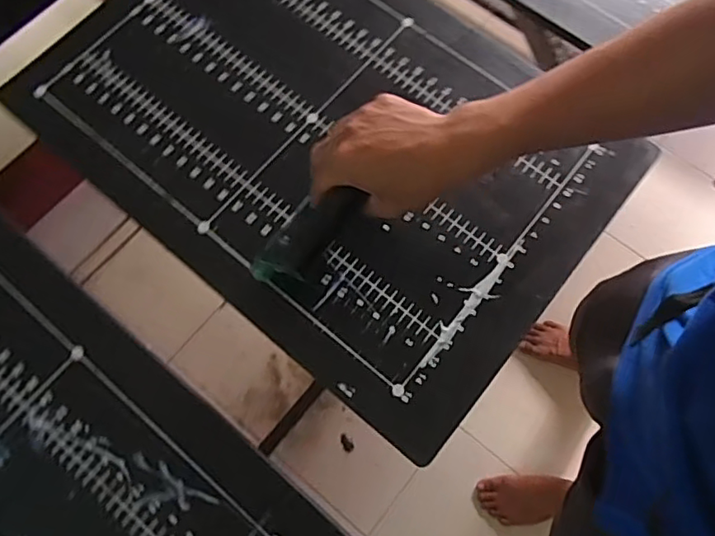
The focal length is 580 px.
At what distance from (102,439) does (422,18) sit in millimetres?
538

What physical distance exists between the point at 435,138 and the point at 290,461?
3.688 ft

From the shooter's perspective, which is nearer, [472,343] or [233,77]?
[472,343]

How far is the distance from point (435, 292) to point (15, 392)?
39.1cm

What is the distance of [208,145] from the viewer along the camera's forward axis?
0.624m

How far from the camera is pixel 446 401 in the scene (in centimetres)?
51.7

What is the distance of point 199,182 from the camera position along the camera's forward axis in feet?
1.999

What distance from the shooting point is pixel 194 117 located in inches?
24.98

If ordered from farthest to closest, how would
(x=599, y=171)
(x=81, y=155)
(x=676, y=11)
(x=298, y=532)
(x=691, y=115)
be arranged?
(x=81, y=155)
(x=599, y=171)
(x=298, y=532)
(x=691, y=115)
(x=676, y=11)

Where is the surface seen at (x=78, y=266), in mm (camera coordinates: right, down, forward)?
(-642, -5, 1425)

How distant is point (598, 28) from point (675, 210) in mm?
993

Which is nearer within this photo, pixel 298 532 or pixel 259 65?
pixel 298 532

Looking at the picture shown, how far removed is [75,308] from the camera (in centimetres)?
57.6

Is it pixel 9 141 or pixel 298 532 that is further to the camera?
pixel 9 141

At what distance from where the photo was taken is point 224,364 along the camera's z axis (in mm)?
1469

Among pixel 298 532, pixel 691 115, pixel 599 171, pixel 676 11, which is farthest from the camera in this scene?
pixel 599 171

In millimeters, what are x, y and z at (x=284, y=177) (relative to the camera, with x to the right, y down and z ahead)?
(-73, -94, 603)

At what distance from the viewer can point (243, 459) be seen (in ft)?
1.721

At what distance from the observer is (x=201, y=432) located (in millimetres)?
534

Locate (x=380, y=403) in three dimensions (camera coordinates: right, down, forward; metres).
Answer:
(0.022, 0.121, 0.523)

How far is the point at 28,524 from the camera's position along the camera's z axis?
0.525 m

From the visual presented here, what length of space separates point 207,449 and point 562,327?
1.049 metres

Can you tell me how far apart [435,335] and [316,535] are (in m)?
0.195
